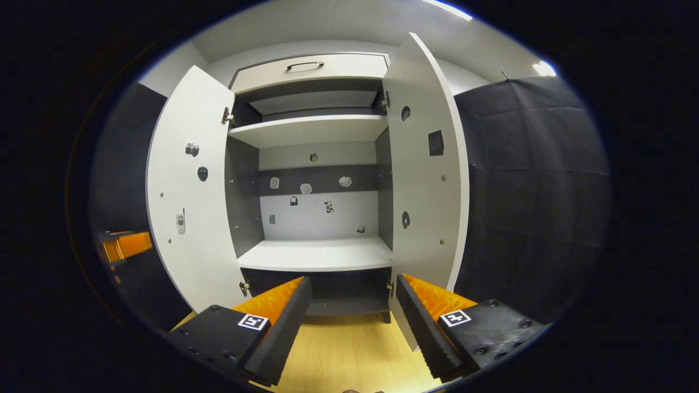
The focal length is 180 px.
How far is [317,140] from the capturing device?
0.593 m

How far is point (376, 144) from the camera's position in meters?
0.620

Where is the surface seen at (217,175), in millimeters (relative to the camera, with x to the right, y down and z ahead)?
(-363, -78, 369)

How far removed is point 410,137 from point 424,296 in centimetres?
27.9

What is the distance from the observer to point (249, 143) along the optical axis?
0.532 meters

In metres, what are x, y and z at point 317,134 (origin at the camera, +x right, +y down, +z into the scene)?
(-0.110, -0.247, 0.529)

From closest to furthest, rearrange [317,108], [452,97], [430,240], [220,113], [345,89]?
[452,97]
[430,240]
[220,113]
[345,89]
[317,108]

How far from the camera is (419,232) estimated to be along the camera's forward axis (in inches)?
10.65

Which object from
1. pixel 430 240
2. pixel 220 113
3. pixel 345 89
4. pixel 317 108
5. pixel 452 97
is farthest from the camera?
pixel 317 108

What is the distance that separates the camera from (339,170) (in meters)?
0.633

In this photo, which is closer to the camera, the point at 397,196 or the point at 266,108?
the point at 397,196

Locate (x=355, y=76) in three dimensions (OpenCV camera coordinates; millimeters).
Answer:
(15, -412, 388)

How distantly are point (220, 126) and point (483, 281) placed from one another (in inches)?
54.49

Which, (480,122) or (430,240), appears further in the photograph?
(480,122)

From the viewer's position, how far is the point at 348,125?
1.534 feet

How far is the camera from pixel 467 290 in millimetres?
751

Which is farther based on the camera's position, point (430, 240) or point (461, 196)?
point (430, 240)

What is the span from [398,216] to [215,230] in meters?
0.464

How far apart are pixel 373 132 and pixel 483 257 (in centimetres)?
91.0

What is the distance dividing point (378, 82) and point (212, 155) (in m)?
0.534

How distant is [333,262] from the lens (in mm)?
446

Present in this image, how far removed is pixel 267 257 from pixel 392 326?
490 mm

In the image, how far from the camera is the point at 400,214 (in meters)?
0.363
